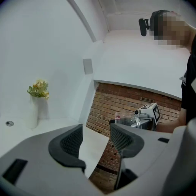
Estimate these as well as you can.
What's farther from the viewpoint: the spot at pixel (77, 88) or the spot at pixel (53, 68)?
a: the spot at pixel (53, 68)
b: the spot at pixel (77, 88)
b
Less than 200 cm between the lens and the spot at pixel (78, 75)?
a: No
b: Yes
b
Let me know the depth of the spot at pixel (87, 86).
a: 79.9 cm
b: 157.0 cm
a
